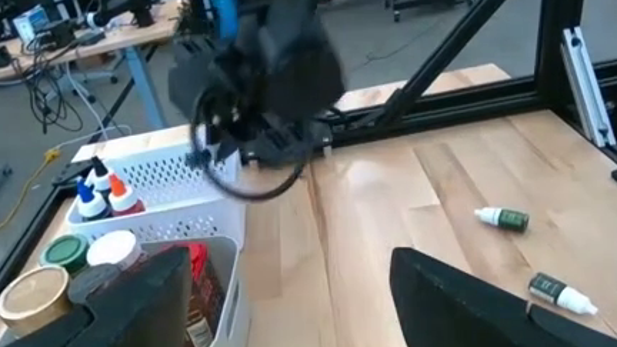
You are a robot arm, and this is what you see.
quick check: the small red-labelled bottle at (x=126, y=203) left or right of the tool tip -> Left!
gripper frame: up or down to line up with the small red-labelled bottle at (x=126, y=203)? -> Move the gripper down.
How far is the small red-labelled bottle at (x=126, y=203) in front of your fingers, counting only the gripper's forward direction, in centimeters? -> About 36.9 centimeters, forward only.
